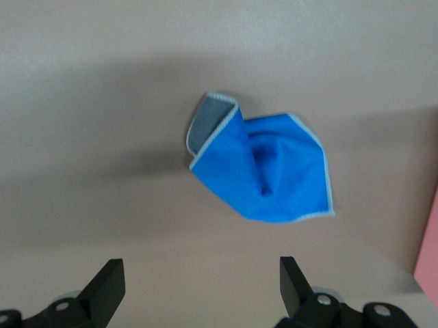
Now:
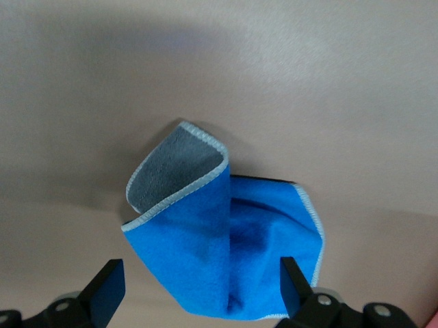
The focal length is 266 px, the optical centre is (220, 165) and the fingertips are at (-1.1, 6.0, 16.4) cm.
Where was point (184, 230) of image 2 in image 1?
[224, 154]
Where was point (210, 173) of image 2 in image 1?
[229, 114]
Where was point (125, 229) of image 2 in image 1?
[191, 167]
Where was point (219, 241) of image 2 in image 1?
[245, 154]
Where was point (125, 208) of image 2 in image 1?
[188, 159]
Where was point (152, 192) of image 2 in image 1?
[201, 137]
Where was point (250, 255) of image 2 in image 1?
[269, 162]
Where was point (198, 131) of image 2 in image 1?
[217, 95]
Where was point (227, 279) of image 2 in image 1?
[257, 177]
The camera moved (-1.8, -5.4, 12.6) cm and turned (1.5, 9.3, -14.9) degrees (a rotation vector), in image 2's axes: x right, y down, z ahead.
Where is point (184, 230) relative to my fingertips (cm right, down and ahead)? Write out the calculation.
In image 1: (224, 154)
Lens distortion: small
Corrected for the turn = (224, 154) rotated by (-1.5, -9.3, 14.9) degrees = (183, 157)
Parallax in y = 157 - 230 = -73 px
Pixels from centre = 157 - 165 = -8 px
Depth = (focal length × move down - pixels from centre × move ahead) / parallax = (266 × (-5.4) - (-8) × 12.6) / (-73) = (-1436.4 - (-100.8)) / (-73) = -1335.6 / (-73) = 18.3 cm
Right of the camera = (x - centre x) × depth / focal length = (184 - 220) × 18.3 / 266 = -2.5 cm
Down from the camera = (y - centre y) × depth / focal length = (230 - 165) × 18.3 / 266 = 4.5 cm
Offset = (right, down, depth) - fingertips = (-2.5, 4.5, 18.3) - (-1.1, 6.0, 16.4) = (-1.4, -1.5, 1.9) cm
Between the fingers? no
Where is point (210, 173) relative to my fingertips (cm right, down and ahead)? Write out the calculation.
In image 1: (229, 114)
Lens distortion: small
Corrected for the turn = (229, 114) rotated by (-1.5, -9.3, 14.9) degrees = (198, 119)
Parallax in y = 119 - 173 = -54 px
Pixels from centre = 119 - 165 = -46 px
Depth = (focal length × move down - pixels from centre × move ahead) / parallax = (266 × (-5.4) - (-46) × 12.6) / (-54) = (-1436.4 - (-579.6)) / (-54) = -856.8 / (-54) = 15.9 cm
Right of the camera = (x - centre x) × depth / focal length = (210 - 220) × 15.9 / 266 = -0.6 cm
Down from the camera = (y - centre y) × depth / focal length = (173 - 165) × 15.9 / 266 = 0.5 cm
Offset = (right, down, depth) - fingertips = (-0.6, 0.5, 15.9) - (-1.1, 6.0, 16.4) = (0.5, -5.5, -0.5) cm
Between the fingers? no
